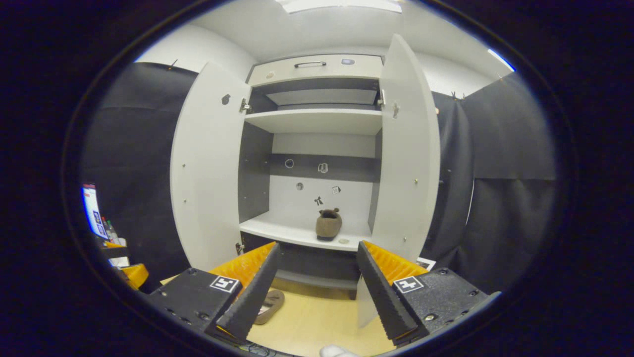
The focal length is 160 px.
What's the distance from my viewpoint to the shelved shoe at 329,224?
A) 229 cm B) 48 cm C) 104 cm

B

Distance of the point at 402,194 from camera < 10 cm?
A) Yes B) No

B

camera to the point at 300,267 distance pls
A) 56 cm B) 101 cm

A

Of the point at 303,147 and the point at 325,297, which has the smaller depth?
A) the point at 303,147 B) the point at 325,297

B

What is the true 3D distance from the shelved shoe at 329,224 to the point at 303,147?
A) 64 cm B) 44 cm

B

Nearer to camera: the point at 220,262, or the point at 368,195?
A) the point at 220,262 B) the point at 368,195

A

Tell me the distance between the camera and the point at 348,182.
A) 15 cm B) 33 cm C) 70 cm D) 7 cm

C

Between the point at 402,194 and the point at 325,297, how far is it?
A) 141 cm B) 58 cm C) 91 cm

B

